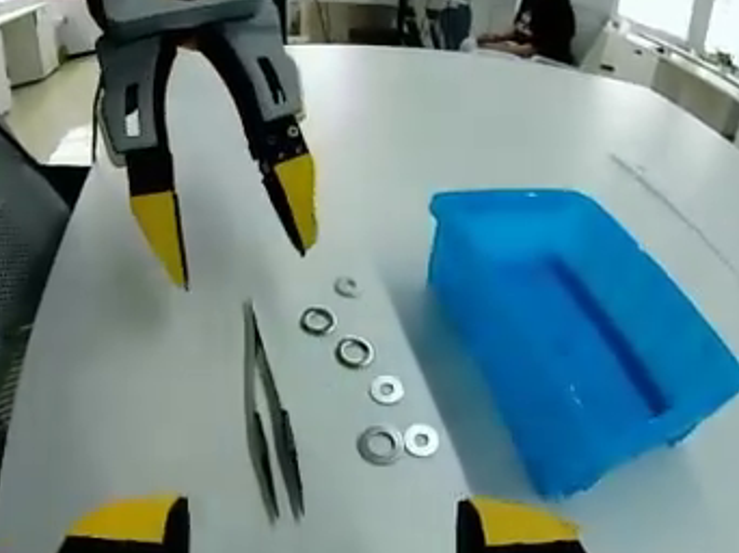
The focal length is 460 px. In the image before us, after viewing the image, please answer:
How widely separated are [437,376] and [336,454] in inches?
2.60

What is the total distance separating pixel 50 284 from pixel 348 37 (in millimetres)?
2435

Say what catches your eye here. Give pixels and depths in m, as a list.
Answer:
- washers (381, 443): 0.187 m
- container (580, 327): 0.255 m
- tweezers (258, 441): 0.180 m

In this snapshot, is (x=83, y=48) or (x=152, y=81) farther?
(x=83, y=48)

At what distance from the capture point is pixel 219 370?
0.677ft

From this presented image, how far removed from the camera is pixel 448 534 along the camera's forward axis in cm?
15.8

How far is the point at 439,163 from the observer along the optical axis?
1.321 feet

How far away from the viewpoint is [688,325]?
0.202m

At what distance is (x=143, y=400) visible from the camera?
18.7 centimetres

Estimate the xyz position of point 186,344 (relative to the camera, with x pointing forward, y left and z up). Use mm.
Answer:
(216, 92, -34)

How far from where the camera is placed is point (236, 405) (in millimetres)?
193

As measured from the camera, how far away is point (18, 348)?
224 mm

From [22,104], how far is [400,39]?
2801 mm

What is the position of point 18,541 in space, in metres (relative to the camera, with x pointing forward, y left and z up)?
(0.120, 0.140, -0.107)

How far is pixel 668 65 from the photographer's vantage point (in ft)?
7.576

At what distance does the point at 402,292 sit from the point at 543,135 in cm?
35.5

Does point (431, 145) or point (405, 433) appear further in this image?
point (431, 145)

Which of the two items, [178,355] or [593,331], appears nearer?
[178,355]
